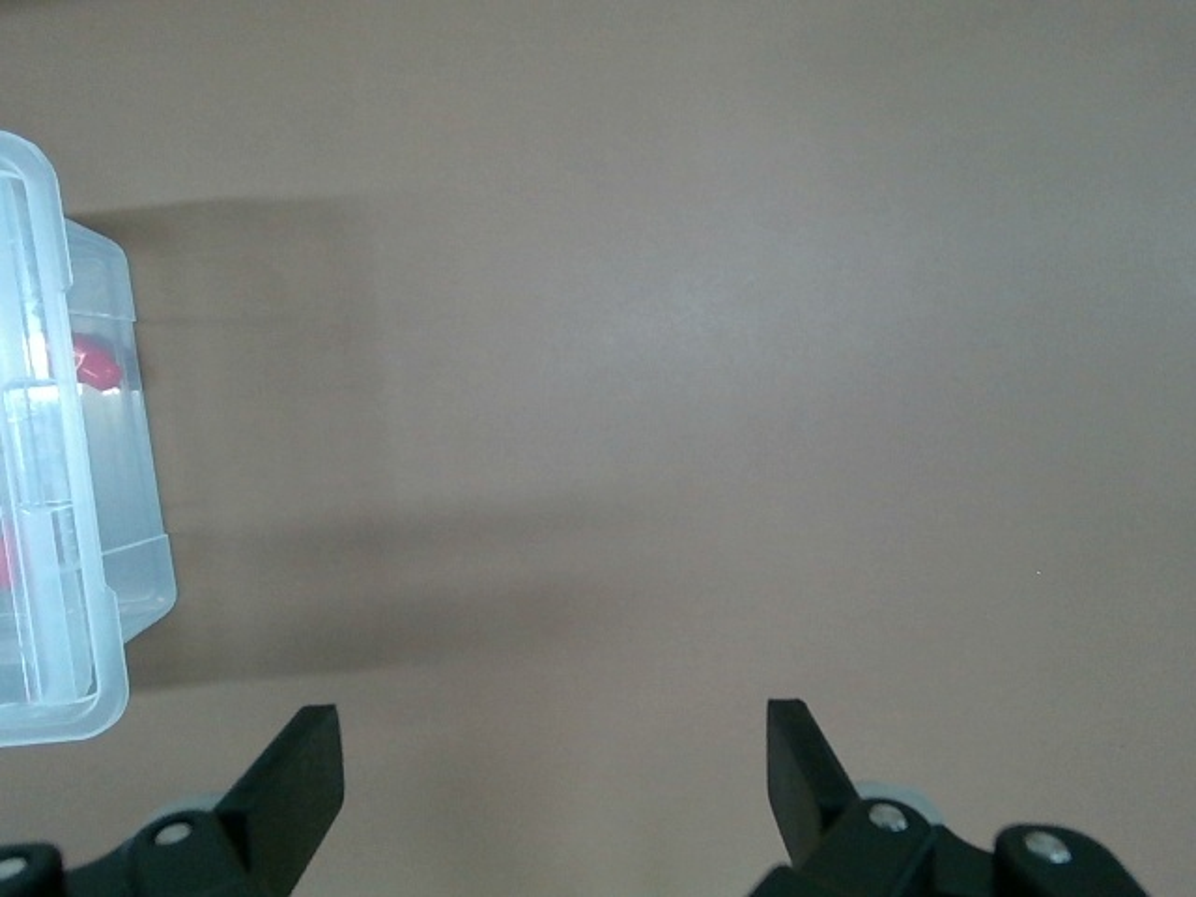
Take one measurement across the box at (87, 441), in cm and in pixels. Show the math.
Physical span ≈ 39.5 cm
Edges: (87, 230), (87, 737)
Span in the image = 737 − 230 = 507 px
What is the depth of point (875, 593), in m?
0.65
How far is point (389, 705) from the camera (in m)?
0.67
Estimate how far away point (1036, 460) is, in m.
0.64
